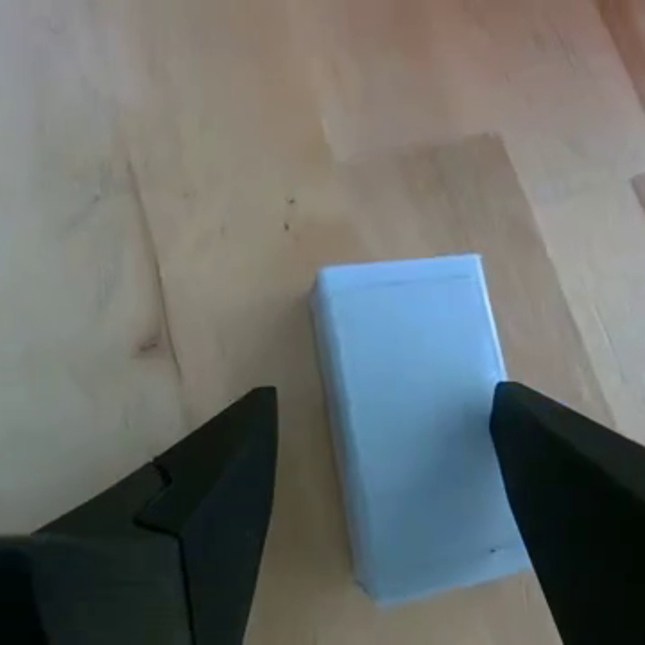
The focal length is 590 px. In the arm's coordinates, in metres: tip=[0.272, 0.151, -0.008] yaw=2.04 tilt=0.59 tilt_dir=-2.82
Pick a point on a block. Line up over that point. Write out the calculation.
Block: at (416, 421)
Where the gripper would land: (400, 422)
Offset right in the image: about 0.001 m
Offset up in the image: about 0.000 m
Image right, in the arm's axes = (cos(yaw), sin(yaw)) = (cos(2.04), sin(2.04)) = (-0.452, 0.892)
Image up, in the arm's axes = (-sin(yaw), cos(yaw)) = (-0.892, -0.452)
Move = offset right * image right + offset up * image up = 0.001 * (-0.452, 0.892) + 0.000 * (-0.892, -0.452) = (0.000, 0.001) m
New position = tip + move = (0.272, 0.151) + (0.000, 0.001) = (0.272, 0.152) m
Length of the move = sqrt(0.000^2 + 0.001^2) = 0.001 m
Lined up before the move (within 0.02 m)? 0.001 < 0.02, so yes
